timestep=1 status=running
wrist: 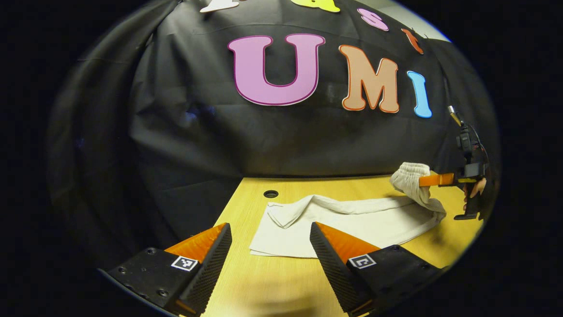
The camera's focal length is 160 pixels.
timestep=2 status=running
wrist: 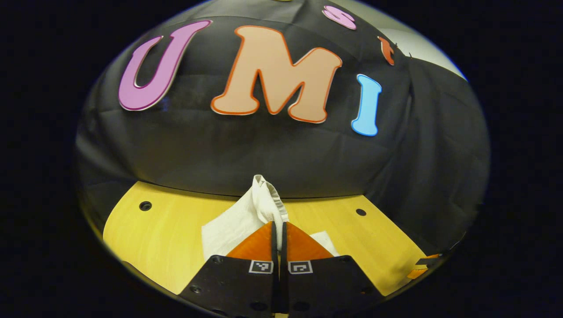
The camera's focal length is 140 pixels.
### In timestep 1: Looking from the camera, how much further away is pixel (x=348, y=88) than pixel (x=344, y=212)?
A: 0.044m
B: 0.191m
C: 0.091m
C

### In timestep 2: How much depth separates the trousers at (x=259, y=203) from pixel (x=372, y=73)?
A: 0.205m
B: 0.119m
A

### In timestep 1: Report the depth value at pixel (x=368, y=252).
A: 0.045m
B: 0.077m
B

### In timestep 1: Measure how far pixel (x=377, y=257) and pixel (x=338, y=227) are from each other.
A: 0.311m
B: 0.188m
A

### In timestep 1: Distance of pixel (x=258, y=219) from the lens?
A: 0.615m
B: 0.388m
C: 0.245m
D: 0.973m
B

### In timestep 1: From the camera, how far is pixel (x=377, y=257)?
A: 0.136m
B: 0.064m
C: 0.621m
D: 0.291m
B

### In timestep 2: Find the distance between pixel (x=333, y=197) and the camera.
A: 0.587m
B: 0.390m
A

